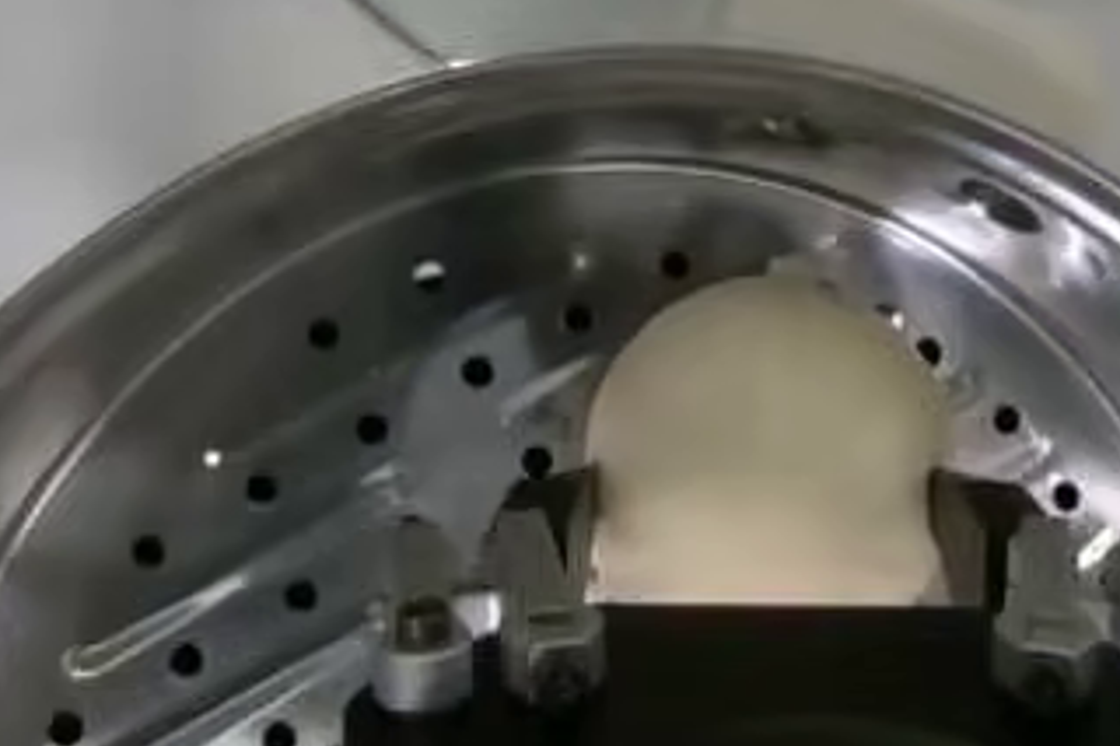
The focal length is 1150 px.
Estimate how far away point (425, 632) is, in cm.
14.6
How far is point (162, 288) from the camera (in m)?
0.226
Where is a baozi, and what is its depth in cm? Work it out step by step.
Location: (768, 443)
Endpoints: (586, 439), (943, 439)
Size in pixels = 943 - 586 = 357 px
Physical size ≈ 7.1 cm
Depth = focal length * physical size / size in pixels = 1150 * 7.1 / 357 = 22.9 cm
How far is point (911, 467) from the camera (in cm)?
22.6
